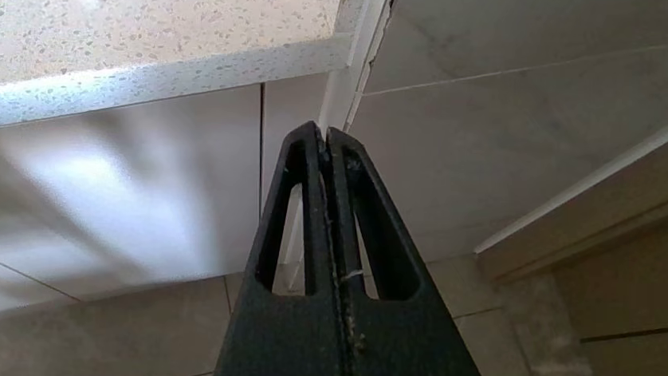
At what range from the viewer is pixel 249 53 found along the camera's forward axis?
12.35 inches

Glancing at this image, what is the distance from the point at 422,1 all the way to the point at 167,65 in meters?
0.155

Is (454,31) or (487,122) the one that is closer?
(454,31)

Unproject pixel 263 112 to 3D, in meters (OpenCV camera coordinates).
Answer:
(-0.063, -0.065, 0.434)

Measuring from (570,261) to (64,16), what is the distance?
3.628ft

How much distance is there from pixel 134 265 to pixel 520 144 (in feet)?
2.084

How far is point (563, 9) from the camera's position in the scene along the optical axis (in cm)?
34.7

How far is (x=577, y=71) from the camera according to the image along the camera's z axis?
17.90 inches

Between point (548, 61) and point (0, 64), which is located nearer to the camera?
point (0, 64)

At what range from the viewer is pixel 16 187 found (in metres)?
0.451

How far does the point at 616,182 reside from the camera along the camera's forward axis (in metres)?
0.870

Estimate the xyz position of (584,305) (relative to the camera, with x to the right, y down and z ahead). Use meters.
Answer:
(0.541, 0.256, 1.203)

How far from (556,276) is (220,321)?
2.613ft

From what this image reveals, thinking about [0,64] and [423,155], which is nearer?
[0,64]

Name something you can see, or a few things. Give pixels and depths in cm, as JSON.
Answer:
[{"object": "counter", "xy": [41, 25], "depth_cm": 29.5}]

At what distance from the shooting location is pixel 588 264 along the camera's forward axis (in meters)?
1.146

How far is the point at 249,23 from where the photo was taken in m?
0.317

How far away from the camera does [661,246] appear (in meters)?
0.931
